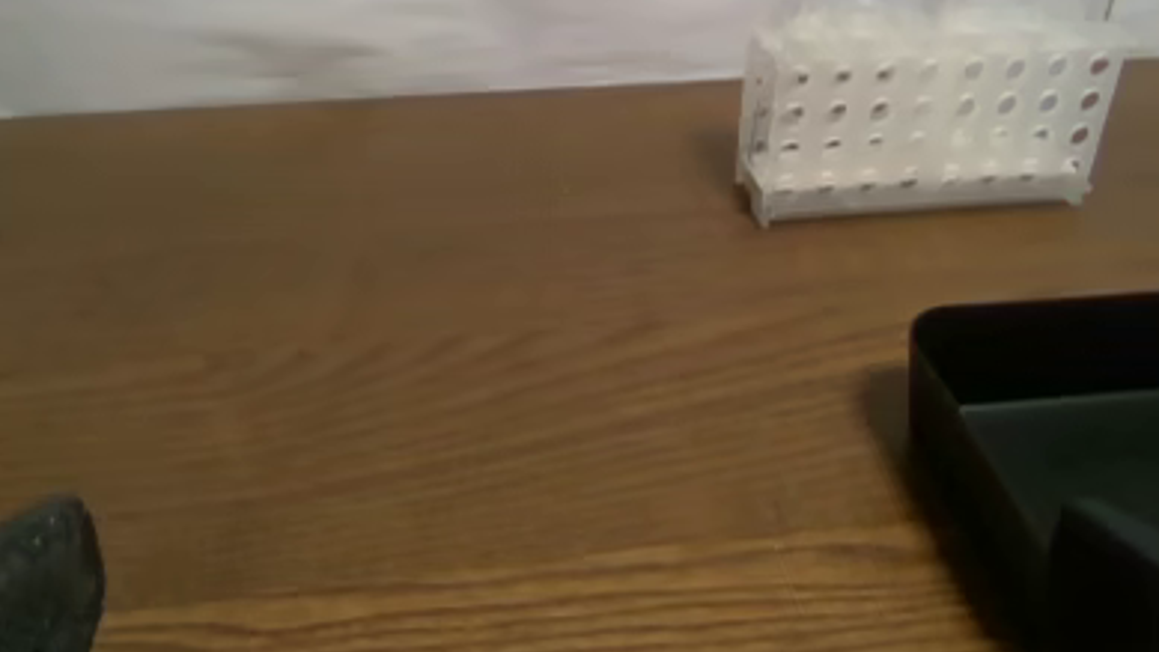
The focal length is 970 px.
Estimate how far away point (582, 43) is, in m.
0.632
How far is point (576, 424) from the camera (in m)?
0.363
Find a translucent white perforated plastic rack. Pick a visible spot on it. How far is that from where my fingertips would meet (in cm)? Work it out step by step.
Where the fingertips would meet: at (567, 558), depth ~ 9.7 cm
Translucent white perforated plastic rack: at (931, 108), depth ~ 46.9 cm
Forward = object depth - fingertip depth = 46.9 - 9.7 = 37.2 cm
Right of the fingertips ~ 17.7 cm
Down from the fingertips ~ -8.2 cm
Distance = sqrt(forward**2 + right**2 + down**2) = sqrt(37.2**2 + 17.7**2 + (-8.2)**2) = 42.0 cm
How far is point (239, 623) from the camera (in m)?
0.288
